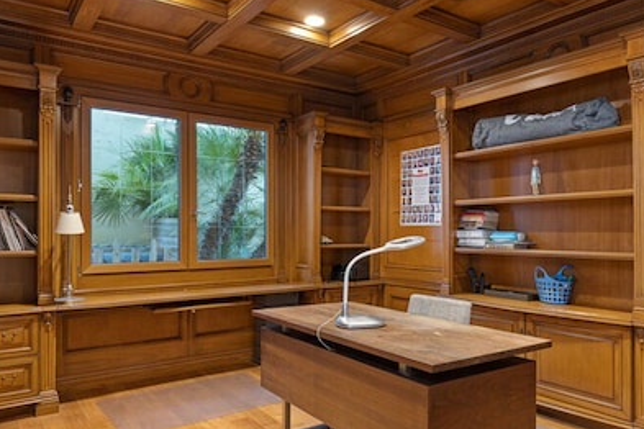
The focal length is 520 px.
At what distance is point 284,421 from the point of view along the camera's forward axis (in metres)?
3.07

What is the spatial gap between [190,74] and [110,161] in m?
1.03

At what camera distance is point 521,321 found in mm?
3542

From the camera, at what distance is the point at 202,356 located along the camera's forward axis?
15.4ft

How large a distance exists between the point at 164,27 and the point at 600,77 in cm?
325

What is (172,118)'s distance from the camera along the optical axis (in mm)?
4679

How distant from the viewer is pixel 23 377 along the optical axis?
3653mm

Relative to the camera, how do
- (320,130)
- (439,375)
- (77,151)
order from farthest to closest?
(320,130), (77,151), (439,375)

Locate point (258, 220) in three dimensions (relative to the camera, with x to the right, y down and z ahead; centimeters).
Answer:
(-60, 6, 509)

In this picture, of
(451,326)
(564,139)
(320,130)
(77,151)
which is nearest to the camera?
(451,326)

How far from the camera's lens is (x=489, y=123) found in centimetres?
401

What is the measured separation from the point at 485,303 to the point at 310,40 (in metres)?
2.45

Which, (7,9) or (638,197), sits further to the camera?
(7,9)

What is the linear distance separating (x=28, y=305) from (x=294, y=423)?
206 centimetres

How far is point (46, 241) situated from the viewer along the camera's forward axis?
3.86 m

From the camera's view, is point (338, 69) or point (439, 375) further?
point (338, 69)

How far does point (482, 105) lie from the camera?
169 inches

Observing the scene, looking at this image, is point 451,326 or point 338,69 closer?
point 451,326

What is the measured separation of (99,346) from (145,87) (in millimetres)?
2139

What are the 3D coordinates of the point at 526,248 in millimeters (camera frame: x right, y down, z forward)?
(1546, 253, 3822)

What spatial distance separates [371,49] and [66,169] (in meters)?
2.63

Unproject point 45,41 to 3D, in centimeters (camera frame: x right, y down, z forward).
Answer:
(-205, -129, 414)

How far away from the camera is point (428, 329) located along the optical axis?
8.40ft
